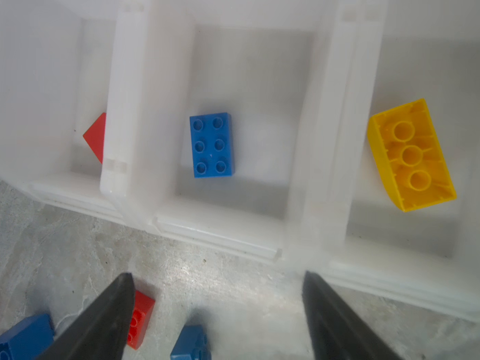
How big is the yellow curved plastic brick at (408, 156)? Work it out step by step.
Actual size ≈ 6.4 cm
Endpoints: (393, 108), (425, 206)
Apparent size = √((425 − 393)² + (206 − 108)²) = 103 px
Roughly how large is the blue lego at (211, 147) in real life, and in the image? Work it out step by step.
Actual size ≈ 4.7 cm
Endpoints: (209, 114), (214, 176)
Apparent size = √((214 − 209)² + (176 − 114)²) = 62 px
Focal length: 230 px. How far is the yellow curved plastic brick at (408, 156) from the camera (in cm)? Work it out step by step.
Depth = focal length × actual size / apparent size = 230 × 6.4 / 103 = 14.3 cm
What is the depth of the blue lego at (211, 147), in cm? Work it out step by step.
Depth = focal length × actual size / apparent size = 230 × 4.7 / 62 = 17.4 cm
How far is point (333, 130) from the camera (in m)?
0.111
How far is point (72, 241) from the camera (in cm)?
24.9
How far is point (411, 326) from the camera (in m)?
0.178
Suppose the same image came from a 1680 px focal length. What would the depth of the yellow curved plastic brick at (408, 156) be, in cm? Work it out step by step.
Depth = focal length × actual size / apparent size = 1680 × 6.4 / 103 = 104.4 cm
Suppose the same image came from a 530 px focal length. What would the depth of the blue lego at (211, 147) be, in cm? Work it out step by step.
Depth = focal length × actual size / apparent size = 530 × 4.7 / 62 = 40.2 cm
